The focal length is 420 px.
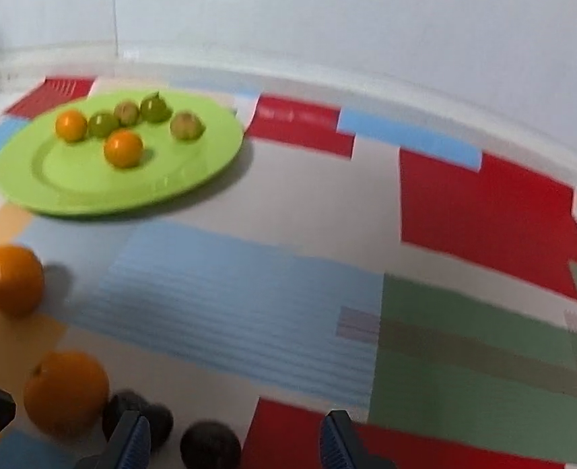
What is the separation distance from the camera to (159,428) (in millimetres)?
148

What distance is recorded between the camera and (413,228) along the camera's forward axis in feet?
1.017

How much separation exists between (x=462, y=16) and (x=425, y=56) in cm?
6.1

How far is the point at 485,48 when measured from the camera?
361 mm

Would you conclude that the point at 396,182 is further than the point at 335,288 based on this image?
Yes

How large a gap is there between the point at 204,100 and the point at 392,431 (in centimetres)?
34.0

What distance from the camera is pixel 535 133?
15.70 inches

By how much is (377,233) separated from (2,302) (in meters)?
0.249

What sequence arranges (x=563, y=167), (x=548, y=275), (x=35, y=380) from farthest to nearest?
(x=563, y=167)
(x=548, y=275)
(x=35, y=380)

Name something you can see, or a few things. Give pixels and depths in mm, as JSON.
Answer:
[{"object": "oranges", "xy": [15, 278], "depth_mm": 184}, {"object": "green plate", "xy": [67, 182], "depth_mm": 295}]

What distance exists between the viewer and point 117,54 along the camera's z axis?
1.461 feet

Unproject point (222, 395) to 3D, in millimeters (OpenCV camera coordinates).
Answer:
(-31, 77, 186)

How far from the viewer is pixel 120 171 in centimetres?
31.2

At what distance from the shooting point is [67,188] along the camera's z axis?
0.950ft

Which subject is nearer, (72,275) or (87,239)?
(72,275)

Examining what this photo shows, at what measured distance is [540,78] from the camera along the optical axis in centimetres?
36.0

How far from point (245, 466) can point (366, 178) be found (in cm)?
26.2

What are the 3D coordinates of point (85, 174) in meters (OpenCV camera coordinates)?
(-0.161, -0.054, 0.307)
